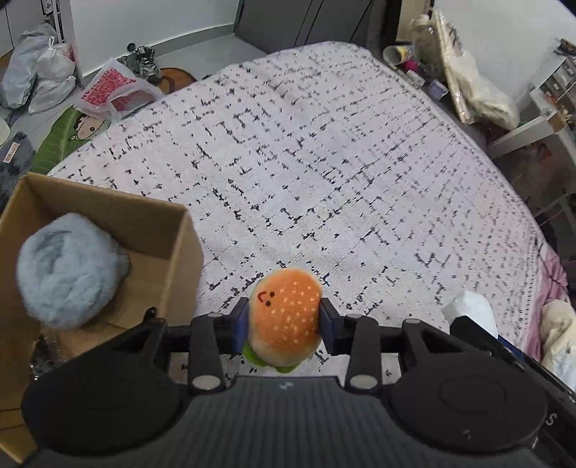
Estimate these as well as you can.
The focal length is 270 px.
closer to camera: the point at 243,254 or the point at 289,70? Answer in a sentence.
The point at 243,254 is closer.
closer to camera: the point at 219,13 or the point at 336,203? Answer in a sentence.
The point at 336,203 is closer.
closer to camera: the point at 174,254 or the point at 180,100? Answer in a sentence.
The point at 174,254 is closer.
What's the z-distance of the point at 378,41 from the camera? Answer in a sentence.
Its depth is about 22.3 inches.
